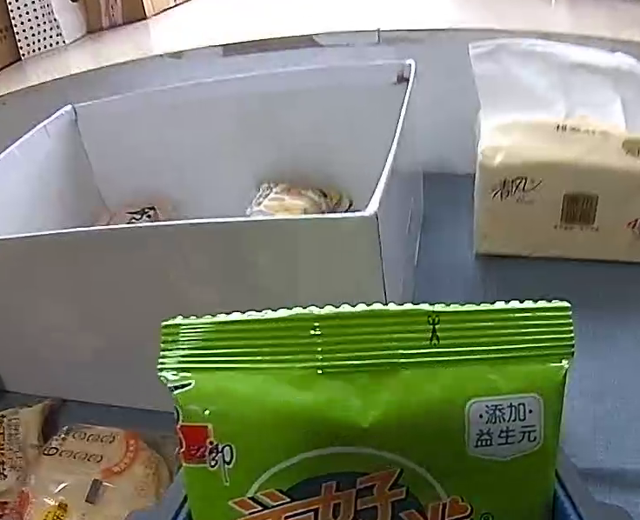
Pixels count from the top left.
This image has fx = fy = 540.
Identify the one closer to the camera: the point at column 336, row 362 or the point at column 468, row 11.
Answer: point at column 336, row 362
What's the range from the camera to the point at column 571, row 69? Report lengths in metres. No need to be exact. Leave out the unit.
Answer: 0.30
So how far away from us is the point at column 305, row 203 in this picture? Report lengths in metres. No need to be exact. Leave out the unit.
Answer: 0.34
In three-dimensional space, how far apart are the point at column 249, row 420 and the point at column 63, row 132? Report lengths in metres. No need to be exact. Leave out the unit.
Answer: 0.40
